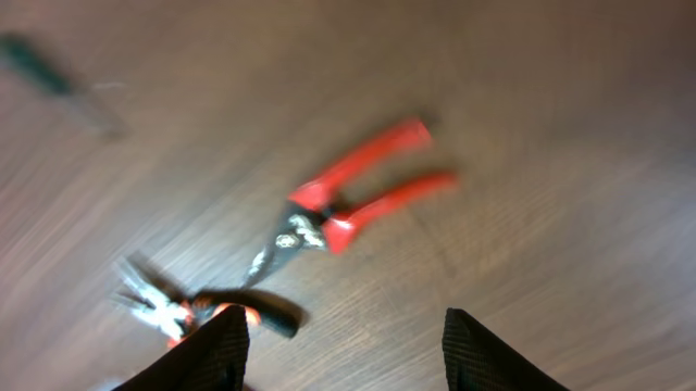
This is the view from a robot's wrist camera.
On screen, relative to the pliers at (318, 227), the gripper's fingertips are lower.
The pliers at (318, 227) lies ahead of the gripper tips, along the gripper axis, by 15 cm.
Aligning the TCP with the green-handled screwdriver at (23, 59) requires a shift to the left.
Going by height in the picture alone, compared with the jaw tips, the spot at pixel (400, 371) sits lower.
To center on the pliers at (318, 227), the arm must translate left.
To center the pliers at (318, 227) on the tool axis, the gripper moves 2 cm to the left and 6 cm down.
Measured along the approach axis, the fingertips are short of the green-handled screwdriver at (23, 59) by 25 cm.
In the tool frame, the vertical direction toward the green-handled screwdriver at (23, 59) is up.
